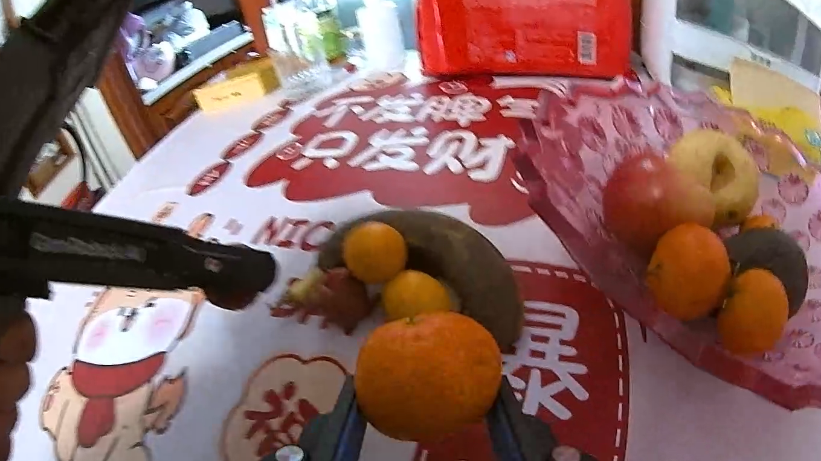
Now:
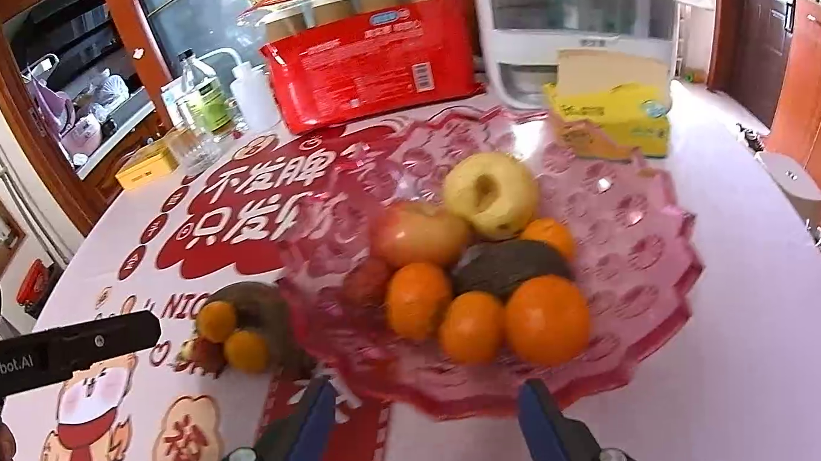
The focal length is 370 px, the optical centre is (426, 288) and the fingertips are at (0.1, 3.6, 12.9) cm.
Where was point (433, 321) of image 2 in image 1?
[722, 293]
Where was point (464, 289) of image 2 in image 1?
[740, 265]
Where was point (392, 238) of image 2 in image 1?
[648, 193]
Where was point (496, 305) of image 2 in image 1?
[782, 287]
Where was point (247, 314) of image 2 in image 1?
[421, 251]
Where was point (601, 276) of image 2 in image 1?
[810, 285]
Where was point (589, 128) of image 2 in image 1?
[783, 140]
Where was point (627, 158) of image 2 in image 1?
[815, 177]
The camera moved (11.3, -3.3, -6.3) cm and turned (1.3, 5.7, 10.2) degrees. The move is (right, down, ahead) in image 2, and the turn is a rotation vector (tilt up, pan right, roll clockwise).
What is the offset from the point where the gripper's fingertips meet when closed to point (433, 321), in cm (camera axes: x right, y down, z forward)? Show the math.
Same point in image 1: (722, 293)
Lens distortion: too large to triangulate
Estimated depth ≈ 20.3 cm
Right of the camera = (x - centre x) · depth / focal length = (433 - 426) · 20.3 / 370 = 0.4 cm
Down from the camera = (y - centre y) · depth / focal length = (321 - 288) · 20.3 / 370 = 1.8 cm
From the fingertips = (right, down, depth) - fingertips = (0.4, 1.8, 20.3) - (0.1, 3.6, 12.9) = (0.3, -1.8, 7.4) cm
Between the fingers? no
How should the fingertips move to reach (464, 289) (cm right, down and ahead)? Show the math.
Same point in image 1: (740, 265)
Lens distortion: too large to triangulate
Estimated depth ≈ 21.4 cm
Right of the camera = (x - centre x) · depth / focal length = (464 - 426) · 21.4 / 370 = 2.2 cm
Down from the camera = (y - centre y) · depth / focal length = (289 - 288) · 21.4 / 370 = 0.1 cm
From the fingertips = (right, down, depth) - fingertips = (2.2, 0.1, 21.4) - (0.1, 3.6, 12.9) = (2.1, -3.5, 8.5) cm
Between the fingers? no
